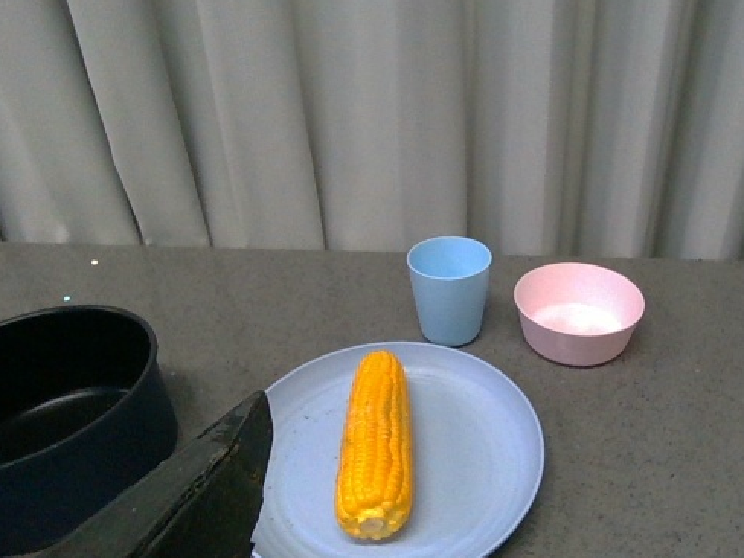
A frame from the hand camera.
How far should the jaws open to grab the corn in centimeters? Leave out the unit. 4.6
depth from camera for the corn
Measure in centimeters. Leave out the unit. 36.8
